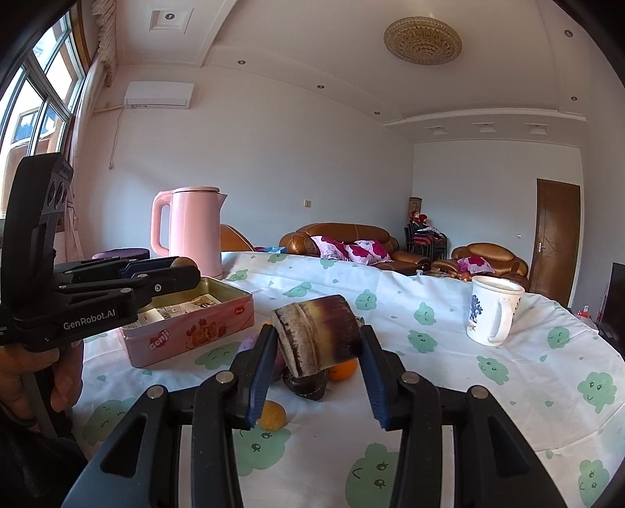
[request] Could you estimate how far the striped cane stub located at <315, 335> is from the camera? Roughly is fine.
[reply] 4 in
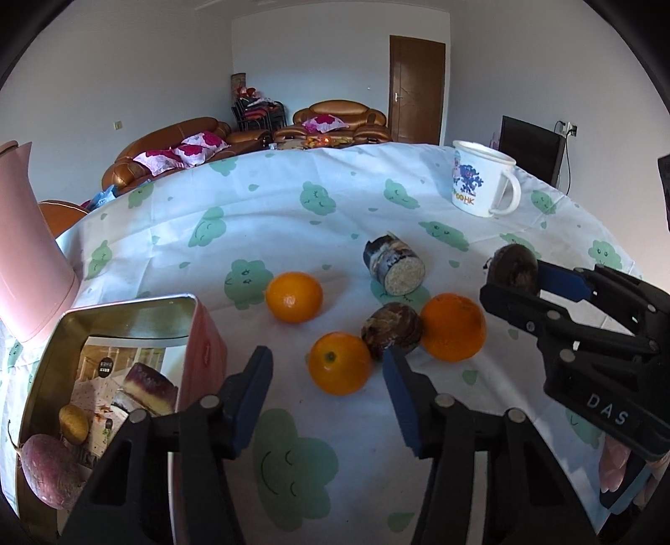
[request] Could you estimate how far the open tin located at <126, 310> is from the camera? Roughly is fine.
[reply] 5 in
